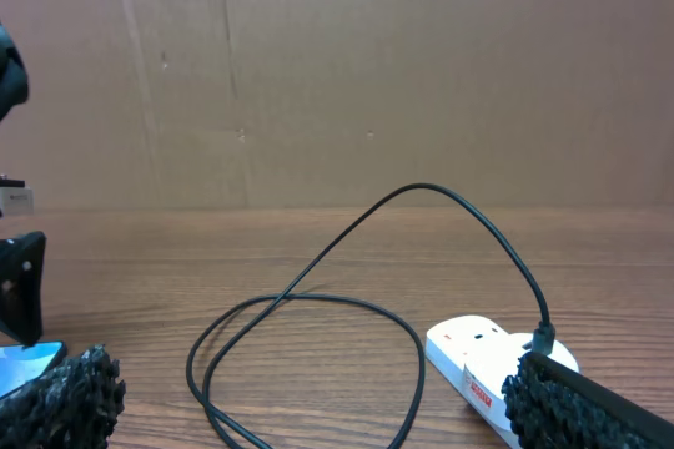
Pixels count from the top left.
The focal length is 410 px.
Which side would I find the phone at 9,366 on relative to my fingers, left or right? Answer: left
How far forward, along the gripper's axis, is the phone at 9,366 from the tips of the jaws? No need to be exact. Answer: ~0.19 meters
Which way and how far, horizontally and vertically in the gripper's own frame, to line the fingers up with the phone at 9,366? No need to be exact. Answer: 0.27 meters to the left and 0.18 meters down
